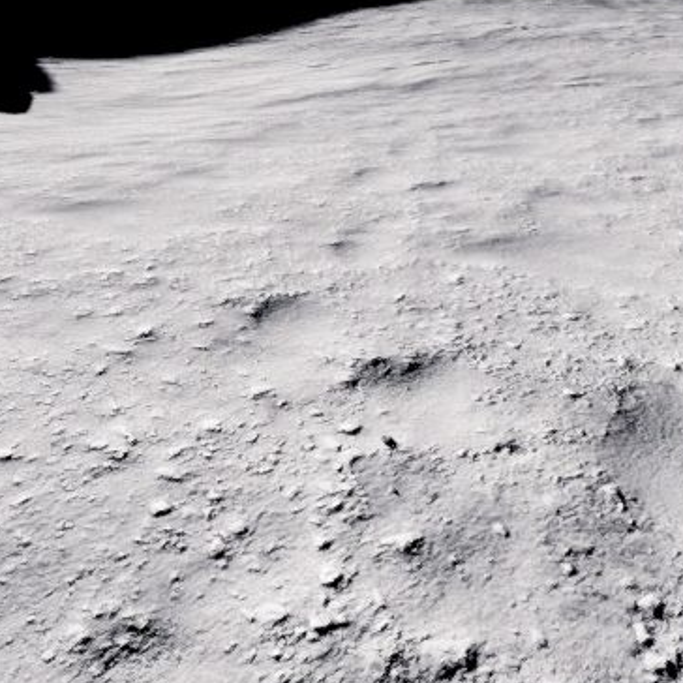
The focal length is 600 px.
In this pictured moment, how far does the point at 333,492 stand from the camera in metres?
2.54

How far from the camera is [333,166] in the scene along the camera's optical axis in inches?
308

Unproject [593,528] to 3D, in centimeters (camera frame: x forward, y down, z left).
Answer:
(245, 69, -94)

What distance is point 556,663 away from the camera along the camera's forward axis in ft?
6.45

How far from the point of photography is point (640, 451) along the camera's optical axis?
9.43 ft

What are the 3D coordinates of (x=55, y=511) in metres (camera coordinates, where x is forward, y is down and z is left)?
(2.33, 0.65, 1.12)

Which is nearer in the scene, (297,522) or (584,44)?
(297,522)

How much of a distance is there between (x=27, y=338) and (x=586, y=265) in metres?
4.08

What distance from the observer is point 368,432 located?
9.52 feet

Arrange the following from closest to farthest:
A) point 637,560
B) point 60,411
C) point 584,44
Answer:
point 637,560 < point 60,411 < point 584,44

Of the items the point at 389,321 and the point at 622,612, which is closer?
the point at 622,612

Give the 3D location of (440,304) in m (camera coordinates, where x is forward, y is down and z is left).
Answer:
(4.19, -0.27, -0.66)

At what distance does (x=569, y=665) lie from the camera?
197cm

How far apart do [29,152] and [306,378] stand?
7.53 meters

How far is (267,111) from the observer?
12584mm

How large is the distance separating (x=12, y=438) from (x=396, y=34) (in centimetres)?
2570

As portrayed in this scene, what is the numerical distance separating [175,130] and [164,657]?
412 inches

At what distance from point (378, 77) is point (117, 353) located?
15287mm

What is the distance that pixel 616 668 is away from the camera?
6.47 ft

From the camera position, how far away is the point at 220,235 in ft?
17.4

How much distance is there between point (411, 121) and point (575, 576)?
10257 mm

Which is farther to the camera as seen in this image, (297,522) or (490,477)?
(490,477)

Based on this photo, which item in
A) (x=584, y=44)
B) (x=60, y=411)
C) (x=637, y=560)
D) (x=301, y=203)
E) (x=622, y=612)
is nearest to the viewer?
(x=622, y=612)
